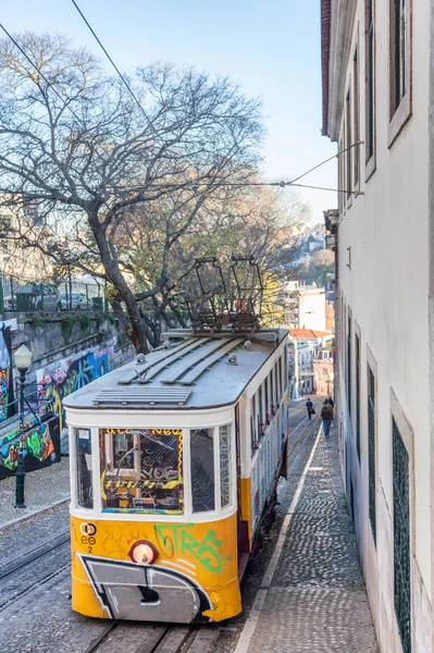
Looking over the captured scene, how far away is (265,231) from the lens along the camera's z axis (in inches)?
1363

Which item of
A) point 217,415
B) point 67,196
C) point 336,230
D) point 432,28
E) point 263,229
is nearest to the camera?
point 432,28

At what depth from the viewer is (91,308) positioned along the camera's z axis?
29.2 m

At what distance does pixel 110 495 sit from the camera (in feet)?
27.2

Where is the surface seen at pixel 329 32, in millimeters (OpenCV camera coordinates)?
(2097, -5508, 14953)

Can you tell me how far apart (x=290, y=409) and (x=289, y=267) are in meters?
10.8

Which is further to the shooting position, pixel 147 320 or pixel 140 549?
pixel 147 320

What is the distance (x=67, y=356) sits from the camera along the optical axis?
2502 cm

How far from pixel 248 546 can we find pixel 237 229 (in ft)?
70.1

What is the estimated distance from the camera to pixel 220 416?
8.18 meters

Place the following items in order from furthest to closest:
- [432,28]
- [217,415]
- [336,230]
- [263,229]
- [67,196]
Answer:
[263,229] → [336,230] → [67,196] → [217,415] → [432,28]

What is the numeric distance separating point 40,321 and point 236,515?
52.2 feet

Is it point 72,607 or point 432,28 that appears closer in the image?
point 432,28

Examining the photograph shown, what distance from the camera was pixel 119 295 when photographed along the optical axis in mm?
24438

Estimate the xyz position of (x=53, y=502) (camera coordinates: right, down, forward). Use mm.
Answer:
(-3357, 3615, 16438)

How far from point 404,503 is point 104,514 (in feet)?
12.1

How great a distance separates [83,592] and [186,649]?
130cm

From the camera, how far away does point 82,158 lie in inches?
814

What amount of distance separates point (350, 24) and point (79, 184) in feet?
32.8

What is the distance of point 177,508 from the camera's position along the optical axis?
26.8 ft

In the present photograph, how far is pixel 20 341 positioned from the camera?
2194 centimetres

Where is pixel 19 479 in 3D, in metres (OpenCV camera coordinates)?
(-3.91, 3.02, 15.77)

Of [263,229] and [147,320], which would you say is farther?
[263,229]
